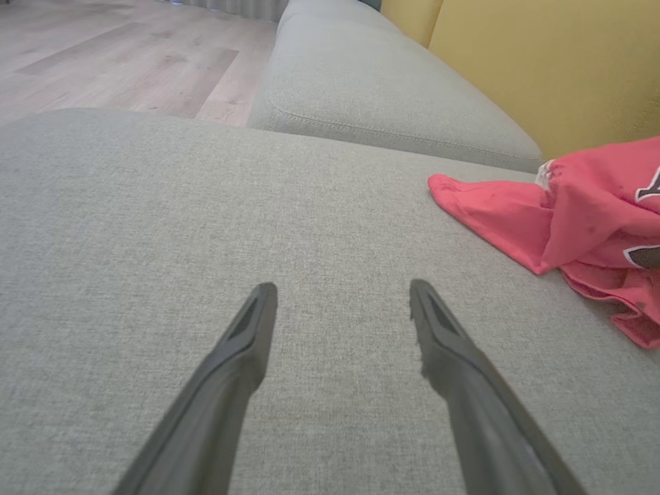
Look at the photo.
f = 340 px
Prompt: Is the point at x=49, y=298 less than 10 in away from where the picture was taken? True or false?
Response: true

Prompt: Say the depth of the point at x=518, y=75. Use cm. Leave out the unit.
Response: 80.6

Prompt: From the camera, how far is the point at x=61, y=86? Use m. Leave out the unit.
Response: 1.254

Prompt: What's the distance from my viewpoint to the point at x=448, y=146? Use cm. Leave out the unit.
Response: 56.6

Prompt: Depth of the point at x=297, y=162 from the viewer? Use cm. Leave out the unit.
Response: 31.3

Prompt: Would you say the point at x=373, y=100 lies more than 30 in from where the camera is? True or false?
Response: false

